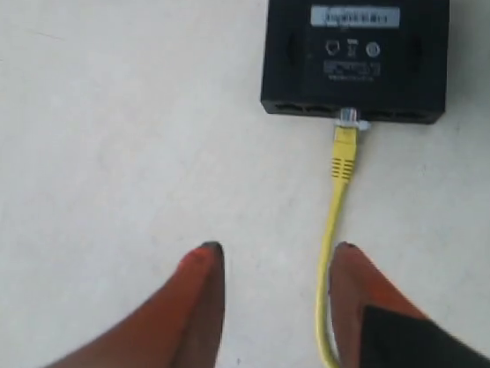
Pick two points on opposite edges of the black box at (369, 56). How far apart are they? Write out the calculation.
Real size ≈ 8.1 cm
Edge pixels: (265, 52), (446, 60)
Size in pixels = √((446 - 265)² + (60 - 52)²) = 181 px
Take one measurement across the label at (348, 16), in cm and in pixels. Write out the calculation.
Real size ≈ 4.0 cm
Edge pixels: (310, 16), (399, 18)
Size in pixels = √((399 - 310)² + (18 - 16)²) = 89 px
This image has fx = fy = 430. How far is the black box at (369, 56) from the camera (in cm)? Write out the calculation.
Distance from the camera = focal length × real size / size in pixels = 430 × 8.1 / 181 = 19.2 cm
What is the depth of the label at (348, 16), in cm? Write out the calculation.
Distance from the camera = focal length × real size / size in pixels = 430 × 4.0 / 89 = 19.3 cm
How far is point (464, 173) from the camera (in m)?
0.206
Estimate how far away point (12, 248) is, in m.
0.229
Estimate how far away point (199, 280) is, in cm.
9.2
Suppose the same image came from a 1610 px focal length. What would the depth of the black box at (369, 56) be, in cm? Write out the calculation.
Distance from the camera = focal length × real size / size in pixels = 1610 × 8.1 / 181 = 72.0 cm
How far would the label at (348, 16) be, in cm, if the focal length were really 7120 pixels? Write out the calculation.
Distance from the camera = focal length × real size / size in pixels = 7120 × 4.0 / 89 = 320.0 cm
